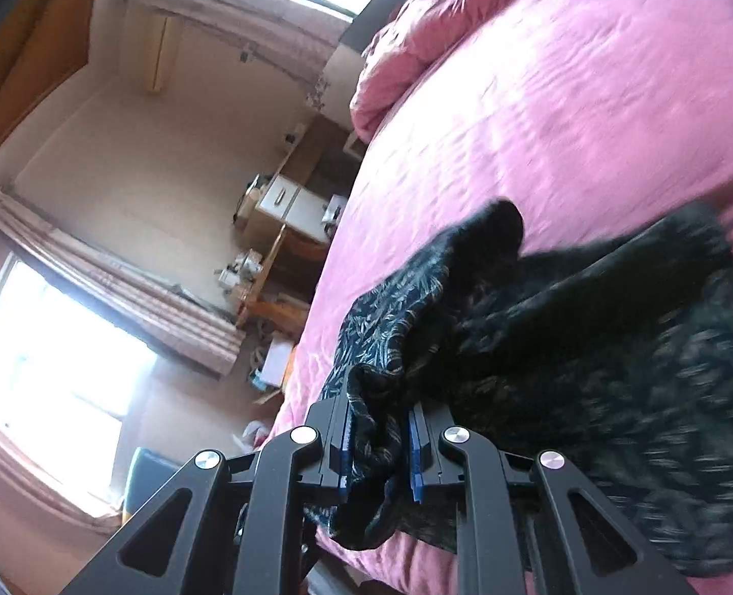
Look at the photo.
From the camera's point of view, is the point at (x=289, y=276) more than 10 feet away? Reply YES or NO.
NO
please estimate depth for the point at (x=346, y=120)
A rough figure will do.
6 feet
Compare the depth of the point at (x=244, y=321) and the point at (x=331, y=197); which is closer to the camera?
the point at (x=244, y=321)
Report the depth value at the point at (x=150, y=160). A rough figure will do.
5 feet
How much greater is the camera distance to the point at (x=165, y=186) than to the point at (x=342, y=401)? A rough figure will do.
5 feet
